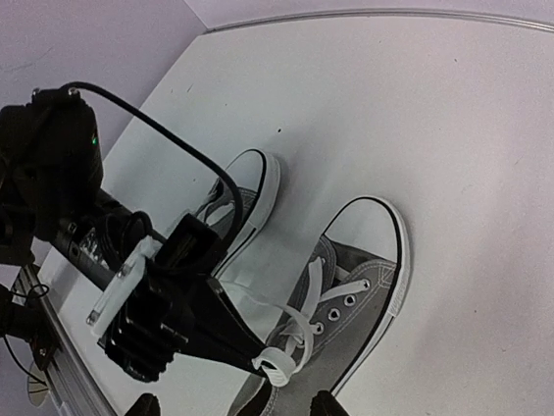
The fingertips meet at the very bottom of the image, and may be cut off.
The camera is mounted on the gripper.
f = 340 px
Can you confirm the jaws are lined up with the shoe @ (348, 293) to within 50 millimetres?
No.
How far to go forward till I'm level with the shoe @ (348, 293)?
Approx. 5.5 inches.
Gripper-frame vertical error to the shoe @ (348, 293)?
2.5 inches down.
